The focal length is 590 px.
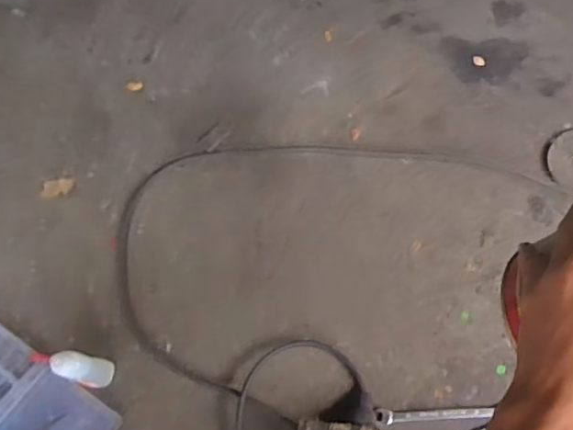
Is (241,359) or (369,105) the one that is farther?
(369,105)

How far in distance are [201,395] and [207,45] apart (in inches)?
19.26

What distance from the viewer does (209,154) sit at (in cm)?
83.2

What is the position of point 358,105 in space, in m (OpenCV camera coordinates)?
(0.103, -0.148, 0.827)

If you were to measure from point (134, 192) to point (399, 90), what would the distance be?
37.2 centimetres

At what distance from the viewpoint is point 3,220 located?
84.6cm

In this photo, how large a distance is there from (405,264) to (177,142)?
34.7cm

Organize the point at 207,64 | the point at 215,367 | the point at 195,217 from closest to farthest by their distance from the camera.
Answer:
the point at 215,367 < the point at 195,217 < the point at 207,64

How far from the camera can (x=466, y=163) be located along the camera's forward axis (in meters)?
0.760

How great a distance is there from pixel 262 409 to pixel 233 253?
0.646 ft

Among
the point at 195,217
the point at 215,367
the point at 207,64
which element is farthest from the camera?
the point at 207,64

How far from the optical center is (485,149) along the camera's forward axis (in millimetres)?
762

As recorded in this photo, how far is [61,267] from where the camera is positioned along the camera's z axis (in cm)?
80.3

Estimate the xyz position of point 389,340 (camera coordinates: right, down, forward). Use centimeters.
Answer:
(12.3, 14.9, 68.6)

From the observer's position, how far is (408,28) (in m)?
0.869

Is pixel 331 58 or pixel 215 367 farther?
pixel 331 58

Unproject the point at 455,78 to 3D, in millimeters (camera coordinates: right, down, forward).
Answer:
(235, -189, 815)

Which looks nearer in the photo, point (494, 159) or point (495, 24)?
point (494, 159)

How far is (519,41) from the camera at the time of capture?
32.11 inches

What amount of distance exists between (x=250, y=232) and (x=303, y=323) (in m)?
0.133

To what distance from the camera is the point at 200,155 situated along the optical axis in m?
0.837

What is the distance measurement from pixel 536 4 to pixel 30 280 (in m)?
0.767

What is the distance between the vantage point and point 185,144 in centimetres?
84.8
